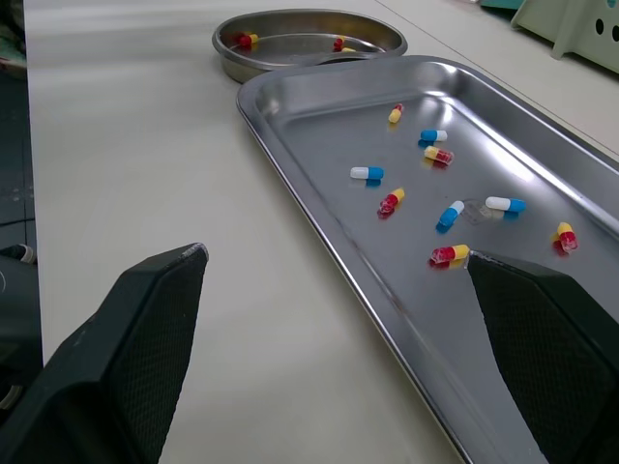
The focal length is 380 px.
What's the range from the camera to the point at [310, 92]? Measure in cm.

I'd estimate 28.3 centimeters.

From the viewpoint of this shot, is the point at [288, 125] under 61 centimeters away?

yes

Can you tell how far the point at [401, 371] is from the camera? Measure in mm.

154 millimeters from the camera.

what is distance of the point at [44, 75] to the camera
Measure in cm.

It's roughly 28.1 centimeters from the lens.

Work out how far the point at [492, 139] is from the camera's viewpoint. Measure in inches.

11.2 inches or so.

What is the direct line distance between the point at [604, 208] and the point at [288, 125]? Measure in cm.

~21.3 centimeters

